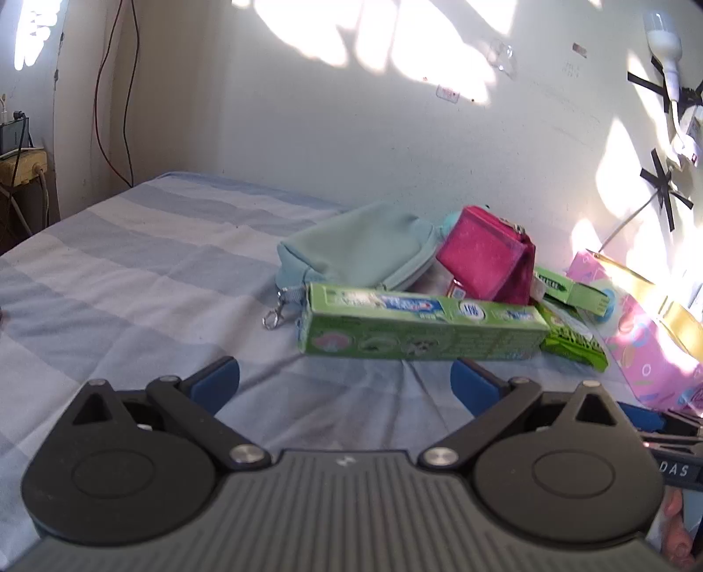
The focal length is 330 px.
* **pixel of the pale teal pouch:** [360, 249]
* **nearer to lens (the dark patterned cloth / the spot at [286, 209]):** Dark patterned cloth not visible
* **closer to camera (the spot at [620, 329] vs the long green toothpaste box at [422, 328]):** The long green toothpaste box at [422, 328]
